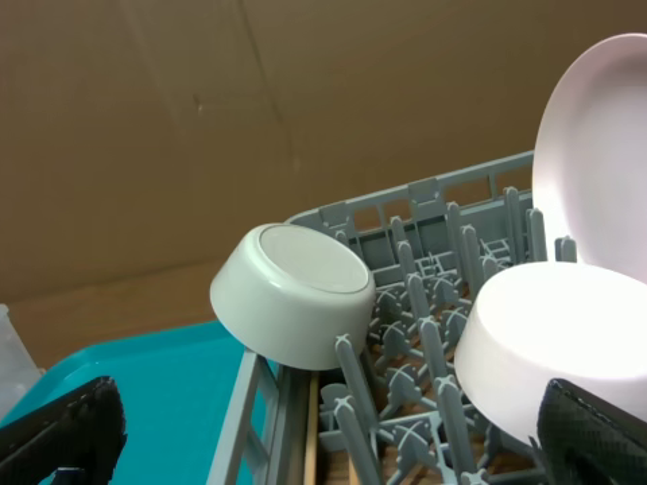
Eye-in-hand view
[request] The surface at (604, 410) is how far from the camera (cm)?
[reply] 7.5 centimetres
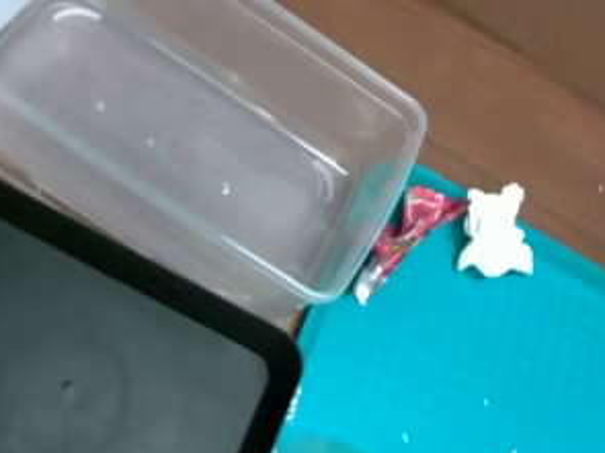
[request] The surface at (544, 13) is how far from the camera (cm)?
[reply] 68.4 centimetres
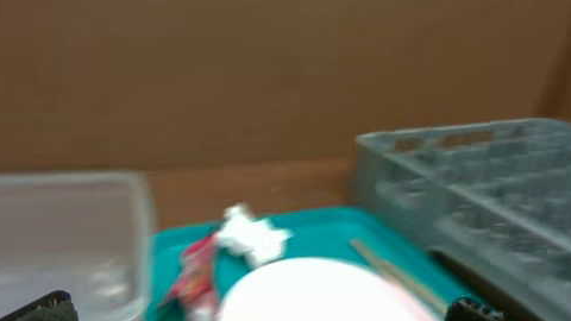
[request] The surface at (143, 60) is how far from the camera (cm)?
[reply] 54.3 centimetres
